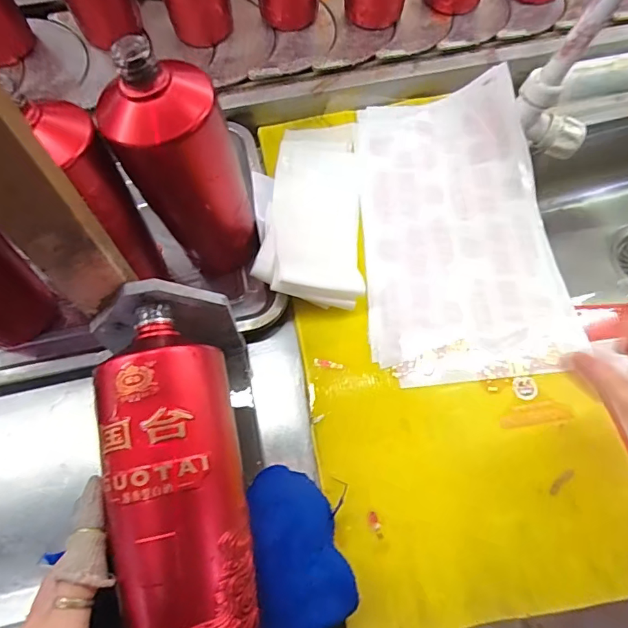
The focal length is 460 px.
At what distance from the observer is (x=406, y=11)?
1.961ft

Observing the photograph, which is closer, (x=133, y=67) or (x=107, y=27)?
(x=133, y=67)

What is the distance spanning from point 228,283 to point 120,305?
0.154m

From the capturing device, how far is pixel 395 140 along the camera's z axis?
528mm

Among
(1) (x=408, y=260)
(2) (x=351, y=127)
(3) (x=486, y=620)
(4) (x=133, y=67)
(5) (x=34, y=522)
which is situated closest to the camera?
(4) (x=133, y=67)

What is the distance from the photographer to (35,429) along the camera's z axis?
400 millimetres

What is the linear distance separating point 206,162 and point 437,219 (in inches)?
9.76

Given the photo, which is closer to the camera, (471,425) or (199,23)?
(471,425)

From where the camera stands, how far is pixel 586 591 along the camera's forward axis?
0.327 metres

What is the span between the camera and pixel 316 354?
41.7cm

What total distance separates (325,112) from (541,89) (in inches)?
9.12

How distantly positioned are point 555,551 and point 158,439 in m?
0.297

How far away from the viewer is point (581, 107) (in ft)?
1.838

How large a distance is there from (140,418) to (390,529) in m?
0.209

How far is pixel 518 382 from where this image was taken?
39.6 cm

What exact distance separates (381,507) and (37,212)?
12.04 inches

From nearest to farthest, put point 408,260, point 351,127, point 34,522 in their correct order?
point 34,522 → point 408,260 → point 351,127

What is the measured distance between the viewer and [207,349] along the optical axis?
30.9 cm

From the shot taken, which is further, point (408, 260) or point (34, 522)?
point (408, 260)

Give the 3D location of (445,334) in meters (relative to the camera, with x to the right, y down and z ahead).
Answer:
(0.120, 0.019, 0.423)

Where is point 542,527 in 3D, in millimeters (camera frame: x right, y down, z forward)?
(172, 161, 348)

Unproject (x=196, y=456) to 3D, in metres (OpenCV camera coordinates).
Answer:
(-0.067, 0.081, 0.262)

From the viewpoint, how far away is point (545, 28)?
571 millimetres
